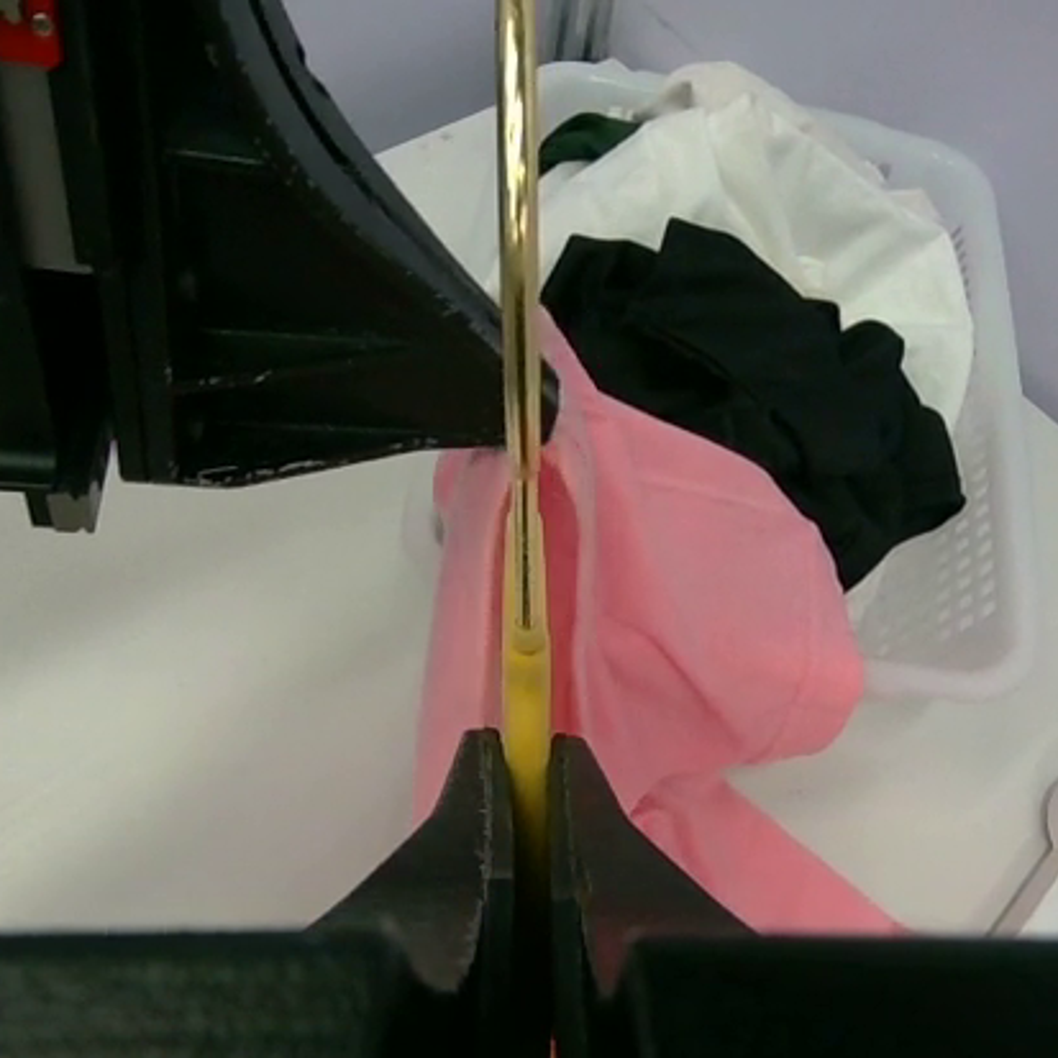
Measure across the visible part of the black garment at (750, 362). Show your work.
True size ≈ 20.1 cm
Edges: (602, 242), (944, 520)
Apparent size = sqrt((944 - 602)^2 + (520 - 242)^2) = 441 px
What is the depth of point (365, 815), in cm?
43.9
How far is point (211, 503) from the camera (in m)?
0.503
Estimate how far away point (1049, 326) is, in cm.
58.5
